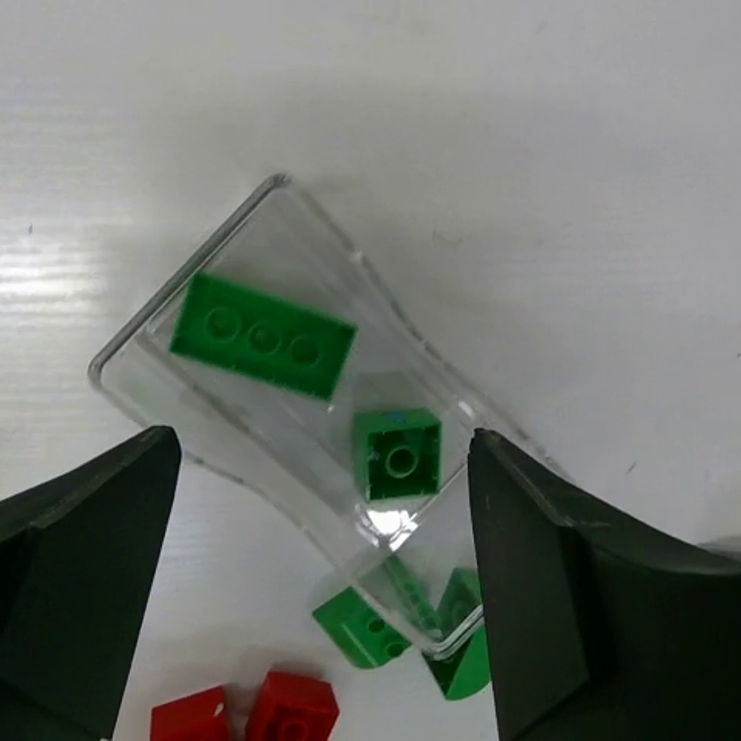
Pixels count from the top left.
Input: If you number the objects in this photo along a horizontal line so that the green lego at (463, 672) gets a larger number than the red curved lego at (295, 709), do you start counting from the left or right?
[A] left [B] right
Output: A
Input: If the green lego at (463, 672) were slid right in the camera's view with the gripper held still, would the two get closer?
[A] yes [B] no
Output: B
